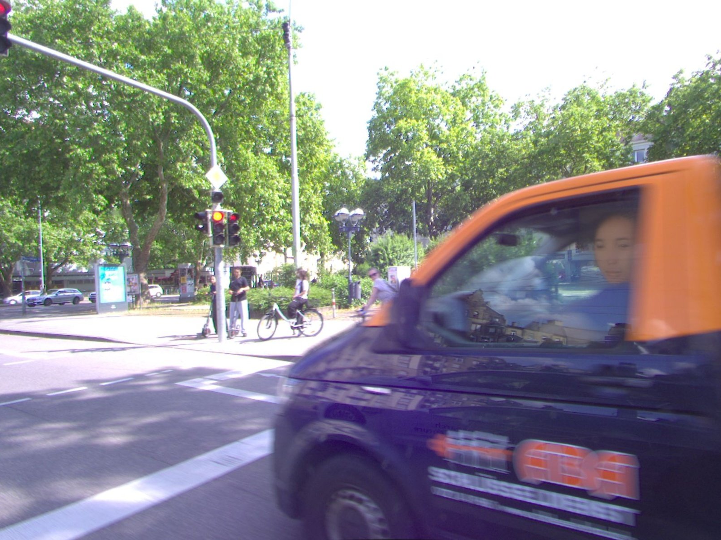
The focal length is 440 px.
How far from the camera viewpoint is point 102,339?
13205 mm

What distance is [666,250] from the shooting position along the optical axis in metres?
1.45

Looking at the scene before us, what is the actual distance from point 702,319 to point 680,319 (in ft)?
0.19

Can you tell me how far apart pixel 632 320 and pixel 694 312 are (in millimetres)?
204

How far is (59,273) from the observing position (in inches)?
2868

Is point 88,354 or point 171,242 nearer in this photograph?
point 88,354

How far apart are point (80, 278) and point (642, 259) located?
87269mm

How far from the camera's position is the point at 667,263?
1448mm

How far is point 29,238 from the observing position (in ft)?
189

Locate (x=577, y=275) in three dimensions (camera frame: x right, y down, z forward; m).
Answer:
(0.80, 0.02, 1.57)

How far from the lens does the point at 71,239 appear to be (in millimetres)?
59511

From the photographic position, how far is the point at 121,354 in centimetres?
1015

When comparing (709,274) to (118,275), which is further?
(118,275)

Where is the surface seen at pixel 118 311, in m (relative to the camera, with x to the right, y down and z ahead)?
(-12.04, 2.02, 22.95)

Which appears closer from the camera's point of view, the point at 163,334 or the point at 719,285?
the point at 719,285

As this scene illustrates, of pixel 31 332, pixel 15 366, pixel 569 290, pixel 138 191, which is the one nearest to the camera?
pixel 569 290

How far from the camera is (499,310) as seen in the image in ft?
5.75

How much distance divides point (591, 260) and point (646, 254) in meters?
0.21

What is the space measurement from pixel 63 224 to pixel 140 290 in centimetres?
4425

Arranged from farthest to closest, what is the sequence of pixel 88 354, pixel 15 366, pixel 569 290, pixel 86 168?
pixel 86 168 → pixel 88 354 → pixel 15 366 → pixel 569 290

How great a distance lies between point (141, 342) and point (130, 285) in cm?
1548

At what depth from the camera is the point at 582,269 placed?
1.60 metres

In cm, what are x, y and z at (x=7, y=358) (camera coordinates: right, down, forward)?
(-774, 189, 1025)
